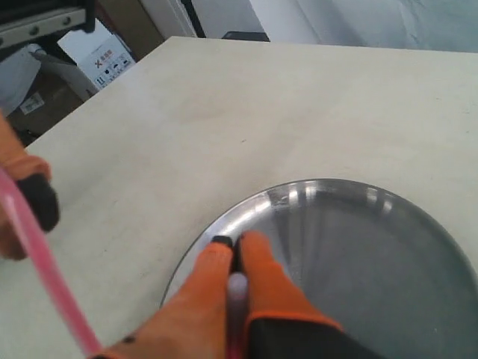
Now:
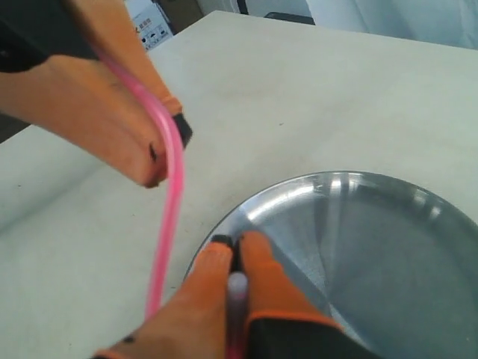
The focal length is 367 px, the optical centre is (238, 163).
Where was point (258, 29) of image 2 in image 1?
[214, 51]
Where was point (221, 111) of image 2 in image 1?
[185, 135]
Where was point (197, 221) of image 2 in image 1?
[169, 248]
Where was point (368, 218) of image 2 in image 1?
[331, 223]
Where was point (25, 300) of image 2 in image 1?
out of view
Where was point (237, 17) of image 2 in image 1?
[193, 41]
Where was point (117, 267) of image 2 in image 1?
[92, 306]
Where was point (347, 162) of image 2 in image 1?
[308, 171]
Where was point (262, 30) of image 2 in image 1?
[218, 51]
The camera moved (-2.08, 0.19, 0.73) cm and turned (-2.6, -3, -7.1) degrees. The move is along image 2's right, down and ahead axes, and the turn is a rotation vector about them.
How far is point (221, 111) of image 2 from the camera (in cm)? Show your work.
Same point in image 1: (185, 135)
Lens distortion: small
Without the rotation = (185, 135) rotated by (2.6, 3, 7.1) degrees = (209, 113)
Disparity in x = 209 − 221 = -12 px
Pixels from centre = 209 − 238 = -29 px
Depth = (focal length × move right − pixels from centre × move ahead) / disparity = (367 × (-2.08) − (-29) × 0.73) / (-12) = (-763.36 − (-21.17)) / (-12) = -742.19 / (-12) = 61.8 cm
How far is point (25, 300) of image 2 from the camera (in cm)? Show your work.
Same point in image 1: out of view, so can't triangulate
Estimated depth ≈ 45.4 cm
